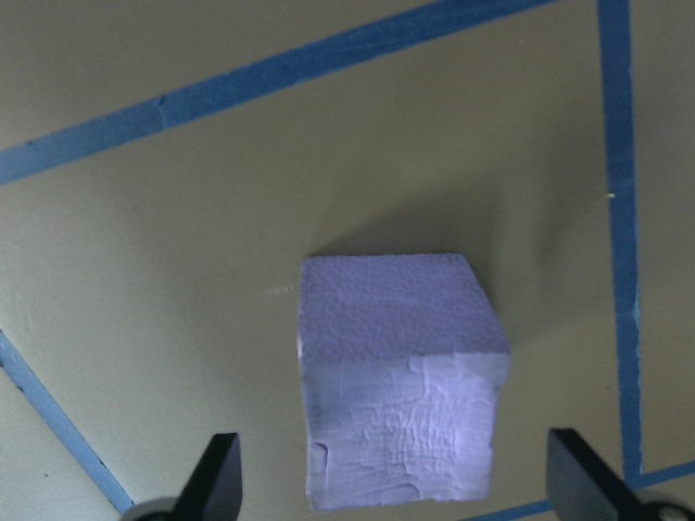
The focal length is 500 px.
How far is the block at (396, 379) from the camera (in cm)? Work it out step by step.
Physical size ≈ 5.6 cm
Opposite edges: (302, 385), (507, 372)
Size in pixels = sqrt((507 - 302)^2 + (385 - 372)^2) = 205 px
Depth = focal length * physical size / size in pixels = 500 * 5.6 / 205 = 13.7 cm
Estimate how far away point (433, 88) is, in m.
0.162
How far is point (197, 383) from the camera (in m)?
0.210
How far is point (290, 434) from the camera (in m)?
0.227
